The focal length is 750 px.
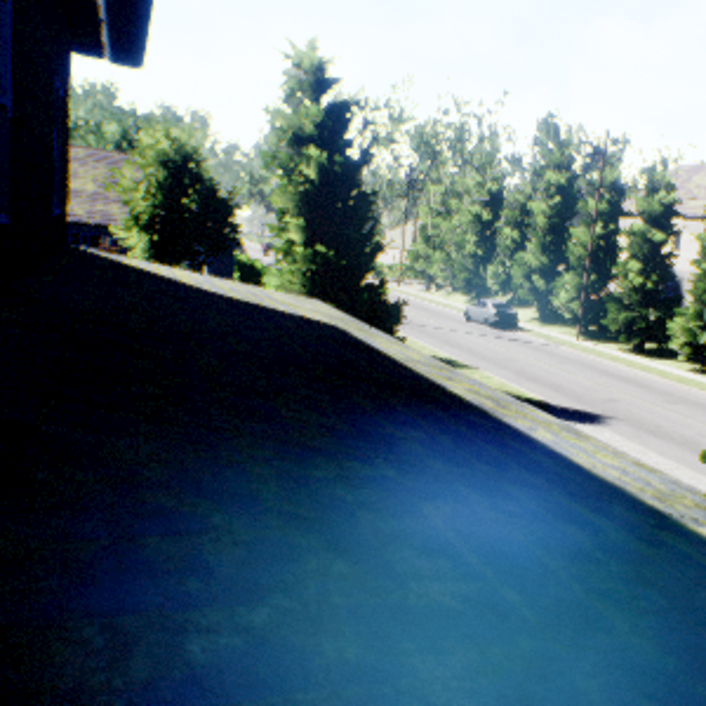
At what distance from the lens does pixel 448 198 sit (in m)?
66.4

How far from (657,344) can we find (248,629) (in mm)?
41922

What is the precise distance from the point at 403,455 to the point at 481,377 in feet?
77.6

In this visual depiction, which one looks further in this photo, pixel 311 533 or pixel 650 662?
pixel 311 533

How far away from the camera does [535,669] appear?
6.51 feet

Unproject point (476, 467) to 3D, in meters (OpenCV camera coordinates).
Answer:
(0.74, 0.68, 4.33)

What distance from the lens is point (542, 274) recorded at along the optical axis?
50.7 m

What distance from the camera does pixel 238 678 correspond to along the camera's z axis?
189cm

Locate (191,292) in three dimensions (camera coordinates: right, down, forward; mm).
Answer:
(-2028, -756, 10646)

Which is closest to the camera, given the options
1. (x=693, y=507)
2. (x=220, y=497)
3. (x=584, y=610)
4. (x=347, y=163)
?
(x=584, y=610)

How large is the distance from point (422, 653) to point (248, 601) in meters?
0.51

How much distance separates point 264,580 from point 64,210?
10.7 metres

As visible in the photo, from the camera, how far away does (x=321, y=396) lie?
530 cm

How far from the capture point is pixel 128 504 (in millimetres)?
2569

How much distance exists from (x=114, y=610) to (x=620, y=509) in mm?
3071

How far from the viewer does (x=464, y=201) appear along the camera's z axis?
65.1 m

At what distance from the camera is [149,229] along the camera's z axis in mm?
29094

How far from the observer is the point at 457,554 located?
2.71 m

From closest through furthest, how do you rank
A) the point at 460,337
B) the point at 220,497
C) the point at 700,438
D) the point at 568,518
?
the point at 220,497
the point at 568,518
the point at 700,438
the point at 460,337

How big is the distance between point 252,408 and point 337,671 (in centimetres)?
247

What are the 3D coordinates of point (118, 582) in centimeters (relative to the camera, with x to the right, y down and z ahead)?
(-62, 64, 220)

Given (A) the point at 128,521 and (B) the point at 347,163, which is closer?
(A) the point at 128,521

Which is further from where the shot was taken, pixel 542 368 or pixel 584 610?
pixel 542 368
